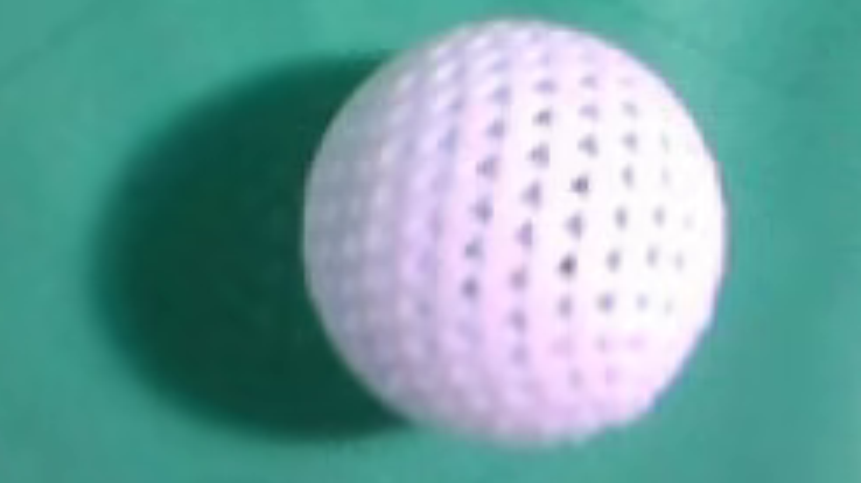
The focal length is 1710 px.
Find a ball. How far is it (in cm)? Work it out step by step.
Position in the image: (516, 232)
Edges: (306, 232), (726, 232)
Apparent size = 726 − 306 = 420 px
True size ≈ 3.8 cm
Depth = focal length × true size ÷ apparent size = 1710 × 3.8 ÷ 420 = 15.5 cm
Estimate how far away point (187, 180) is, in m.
0.19
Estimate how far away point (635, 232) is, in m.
0.15
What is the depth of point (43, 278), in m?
0.19
